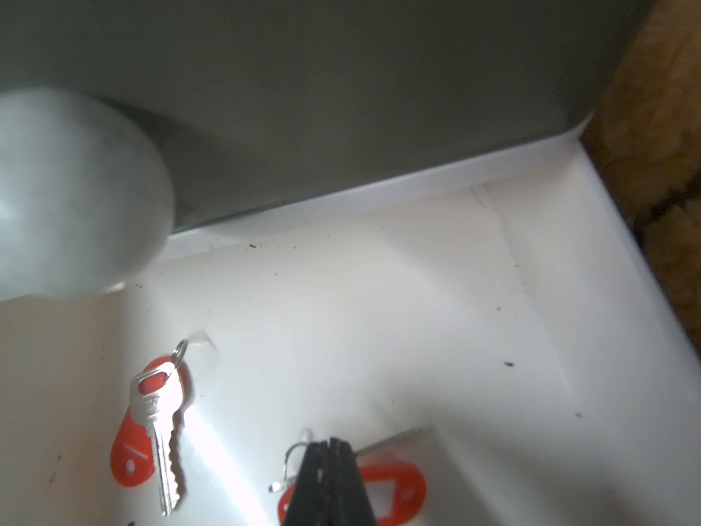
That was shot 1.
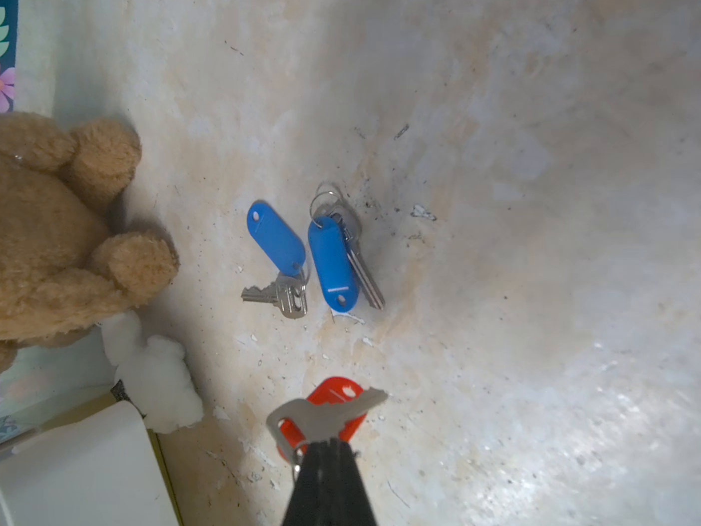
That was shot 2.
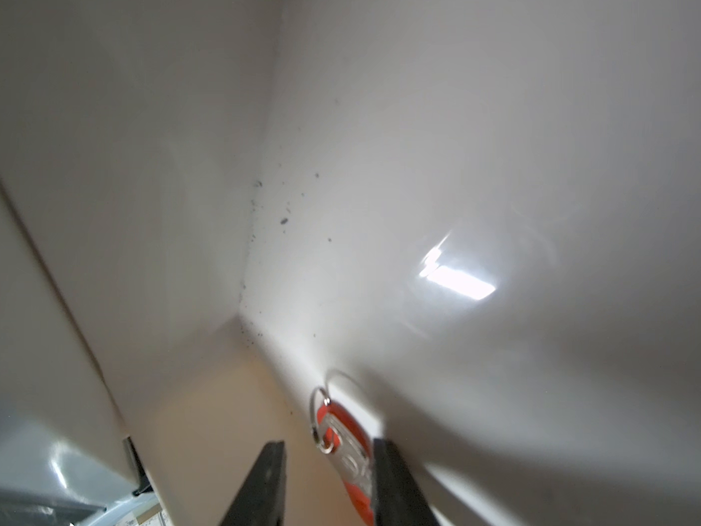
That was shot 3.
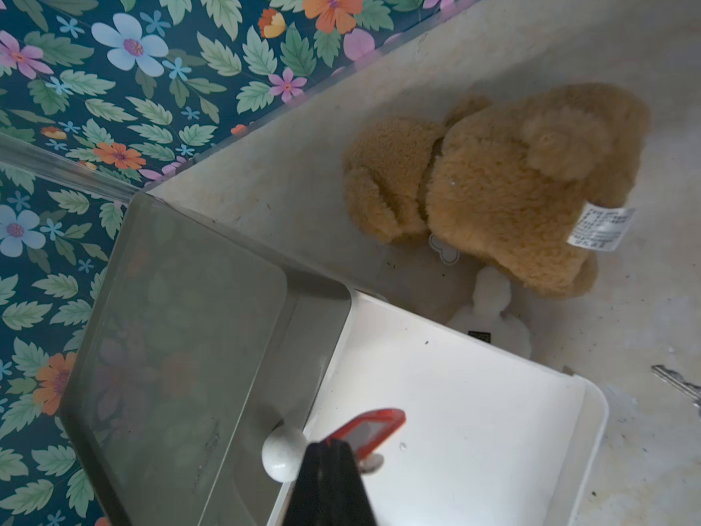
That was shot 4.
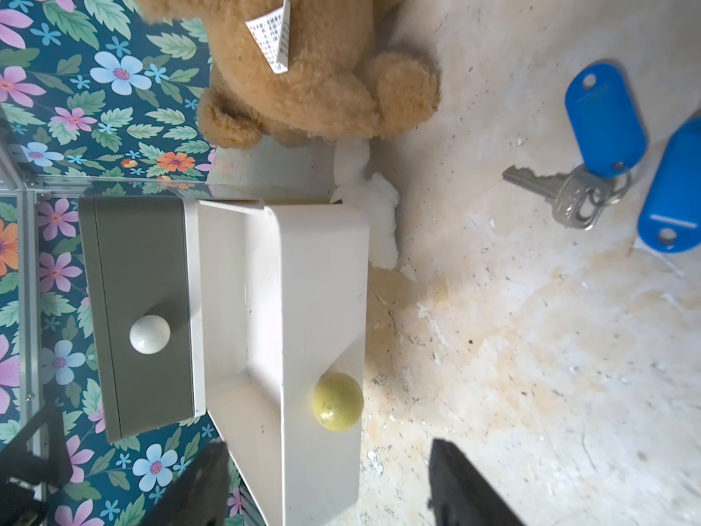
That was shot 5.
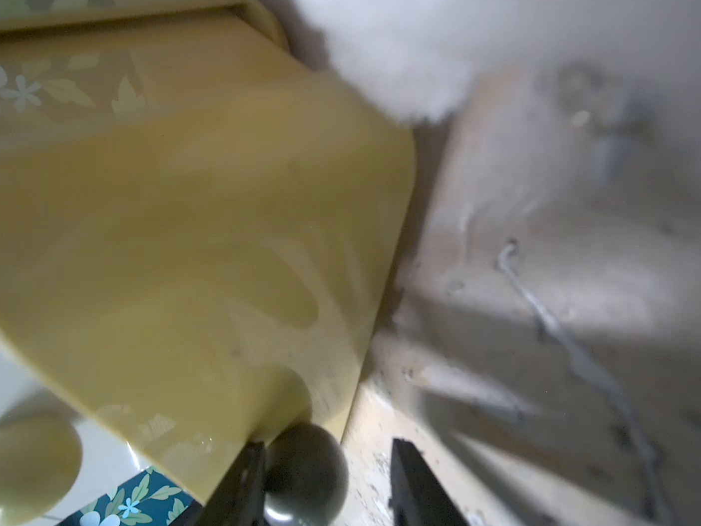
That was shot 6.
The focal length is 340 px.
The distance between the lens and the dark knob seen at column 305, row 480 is 9 cm.
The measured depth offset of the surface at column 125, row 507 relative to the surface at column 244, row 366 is 56 cm.
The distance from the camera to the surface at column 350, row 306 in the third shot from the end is 23 cm.
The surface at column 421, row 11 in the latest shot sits 6 cm from the camera.
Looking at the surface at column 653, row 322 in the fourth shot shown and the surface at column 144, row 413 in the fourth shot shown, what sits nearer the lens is the surface at column 144, row 413 in the fourth shot shown.
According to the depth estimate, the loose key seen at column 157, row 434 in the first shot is 13 cm from the camera.
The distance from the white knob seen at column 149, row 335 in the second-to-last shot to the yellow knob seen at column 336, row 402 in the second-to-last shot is 17 cm.
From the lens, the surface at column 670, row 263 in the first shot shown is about 16 cm away.
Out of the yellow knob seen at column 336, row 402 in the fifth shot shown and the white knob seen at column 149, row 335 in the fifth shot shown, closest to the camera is the yellow knob.
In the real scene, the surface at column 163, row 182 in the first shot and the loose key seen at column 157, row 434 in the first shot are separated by 12 cm, point to point.
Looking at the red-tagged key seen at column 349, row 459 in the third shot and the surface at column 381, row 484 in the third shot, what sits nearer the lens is the surface at column 381, row 484 in the third shot.
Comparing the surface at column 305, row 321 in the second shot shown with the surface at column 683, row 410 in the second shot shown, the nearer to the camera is the surface at column 683, row 410 in the second shot shown.
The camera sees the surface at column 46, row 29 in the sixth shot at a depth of 6 cm.
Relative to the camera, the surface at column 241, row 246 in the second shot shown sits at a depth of 21 cm.
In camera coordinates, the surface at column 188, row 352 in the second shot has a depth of 25 cm.
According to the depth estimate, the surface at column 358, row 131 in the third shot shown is 6 cm from the camera.
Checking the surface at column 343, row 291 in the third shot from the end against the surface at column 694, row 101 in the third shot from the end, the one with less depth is the surface at column 343, row 291 in the third shot from the end.
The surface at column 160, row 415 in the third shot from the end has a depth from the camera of 20 cm.
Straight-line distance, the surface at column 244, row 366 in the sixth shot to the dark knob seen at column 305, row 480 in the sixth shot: 4 cm.
